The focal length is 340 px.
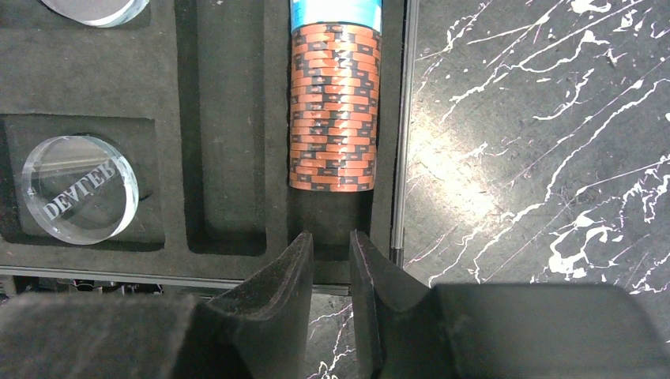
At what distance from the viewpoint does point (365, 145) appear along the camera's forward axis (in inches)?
5.81

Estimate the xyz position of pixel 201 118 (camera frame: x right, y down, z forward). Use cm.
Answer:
(-7.1, -3.9, 18.1)

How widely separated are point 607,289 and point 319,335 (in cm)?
22.4

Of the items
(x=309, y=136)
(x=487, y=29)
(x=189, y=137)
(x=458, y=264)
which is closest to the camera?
(x=309, y=136)

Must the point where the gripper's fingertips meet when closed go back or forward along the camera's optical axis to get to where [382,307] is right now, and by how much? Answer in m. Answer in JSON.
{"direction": "back", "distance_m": 0.075}

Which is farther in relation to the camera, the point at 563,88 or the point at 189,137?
the point at 563,88

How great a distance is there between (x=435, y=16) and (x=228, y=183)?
150mm

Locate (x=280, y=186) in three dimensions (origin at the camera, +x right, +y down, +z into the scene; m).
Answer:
(-0.026, -0.003, 0.164)

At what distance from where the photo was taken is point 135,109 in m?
0.162

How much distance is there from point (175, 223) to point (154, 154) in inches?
1.47

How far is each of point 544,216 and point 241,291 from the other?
20.0 centimetres

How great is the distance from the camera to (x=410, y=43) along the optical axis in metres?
0.150

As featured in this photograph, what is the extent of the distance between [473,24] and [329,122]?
117mm

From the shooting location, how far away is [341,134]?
14.3 centimetres

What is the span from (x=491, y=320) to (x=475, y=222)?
0.193m

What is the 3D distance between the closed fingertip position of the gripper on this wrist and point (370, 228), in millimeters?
27

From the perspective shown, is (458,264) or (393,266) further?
(458,264)

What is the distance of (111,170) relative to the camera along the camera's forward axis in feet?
0.573

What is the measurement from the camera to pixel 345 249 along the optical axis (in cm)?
18.4

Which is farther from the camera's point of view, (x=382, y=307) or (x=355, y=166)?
(x=355, y=166)

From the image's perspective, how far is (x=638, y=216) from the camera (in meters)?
0.206

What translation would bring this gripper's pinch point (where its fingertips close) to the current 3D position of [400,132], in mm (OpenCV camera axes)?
(31, -47, 7)

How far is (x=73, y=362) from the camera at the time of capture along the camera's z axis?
0.096 feet

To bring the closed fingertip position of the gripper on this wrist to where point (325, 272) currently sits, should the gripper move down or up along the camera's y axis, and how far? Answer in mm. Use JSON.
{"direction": "down", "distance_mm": 21}

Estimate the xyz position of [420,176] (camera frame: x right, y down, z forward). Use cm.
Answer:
(5.2, -1.0, 21.1)

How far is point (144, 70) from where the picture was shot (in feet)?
0.517

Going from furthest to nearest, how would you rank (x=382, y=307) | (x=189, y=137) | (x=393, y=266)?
(x=189, y=137)
(x=393, y=266)
(x=382, y=307)
